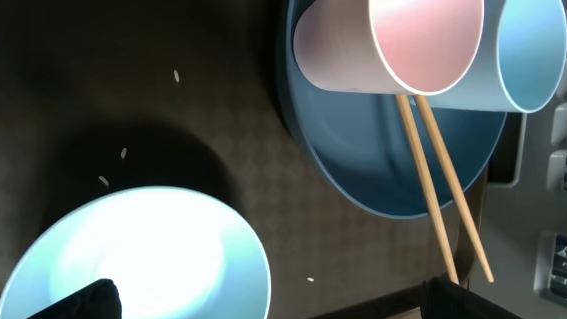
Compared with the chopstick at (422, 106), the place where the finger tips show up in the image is lower.
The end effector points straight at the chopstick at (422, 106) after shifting 10.5 cm right and 2.1 cm up.
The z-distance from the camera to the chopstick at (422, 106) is 22.1 cm.
